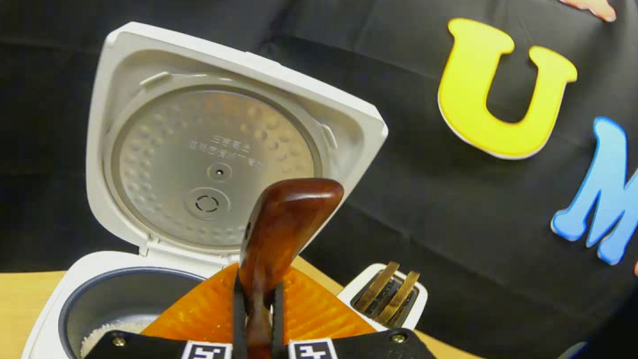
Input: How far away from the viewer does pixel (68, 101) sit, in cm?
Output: 56.3 cm, roughly.
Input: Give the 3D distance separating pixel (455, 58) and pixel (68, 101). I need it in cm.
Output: 106.1 cm or so.
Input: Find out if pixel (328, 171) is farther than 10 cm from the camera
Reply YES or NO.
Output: YES
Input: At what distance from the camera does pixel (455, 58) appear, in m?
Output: About 0.580 m.
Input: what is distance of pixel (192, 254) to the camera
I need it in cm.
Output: I'd say 26.8 cm.
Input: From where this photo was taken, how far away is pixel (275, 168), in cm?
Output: Looks like 22.6 cm.
